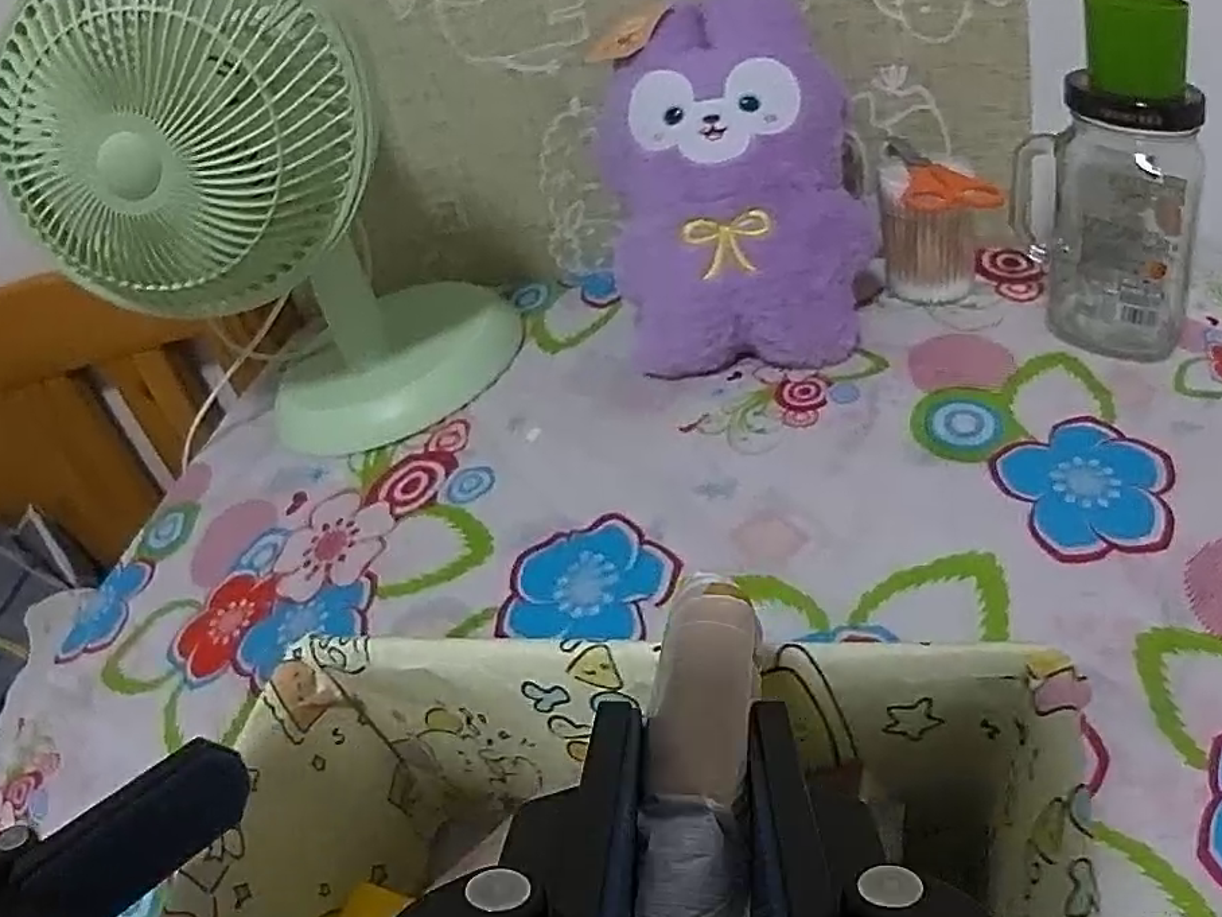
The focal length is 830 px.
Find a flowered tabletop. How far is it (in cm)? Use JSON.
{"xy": [1098, 568], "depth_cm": 29.4}
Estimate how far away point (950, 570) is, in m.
0.31
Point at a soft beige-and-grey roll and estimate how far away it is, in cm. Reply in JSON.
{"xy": [711, 676], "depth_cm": 11.2}
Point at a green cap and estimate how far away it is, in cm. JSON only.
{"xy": [1137, 49], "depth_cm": 28.5}
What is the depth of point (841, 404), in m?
0.40
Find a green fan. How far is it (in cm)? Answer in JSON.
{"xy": [183, 138], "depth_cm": 28.1}
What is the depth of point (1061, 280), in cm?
38.3
